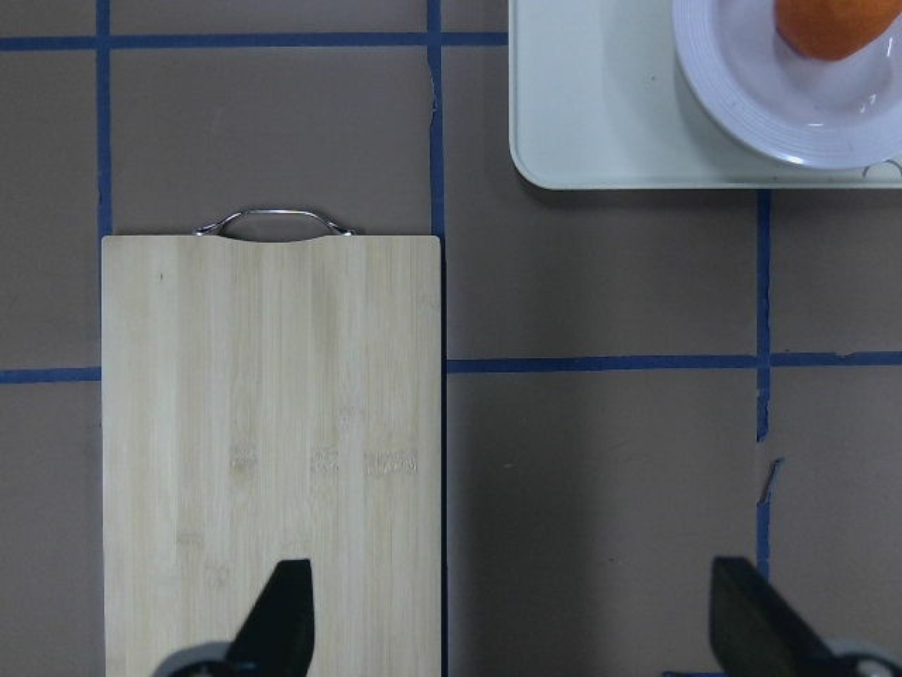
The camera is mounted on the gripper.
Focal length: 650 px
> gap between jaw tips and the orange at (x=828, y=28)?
It measures 437 millimetres.
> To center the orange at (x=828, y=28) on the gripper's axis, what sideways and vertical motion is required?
Move 232 millimetres to the right and 233 millimetres up.
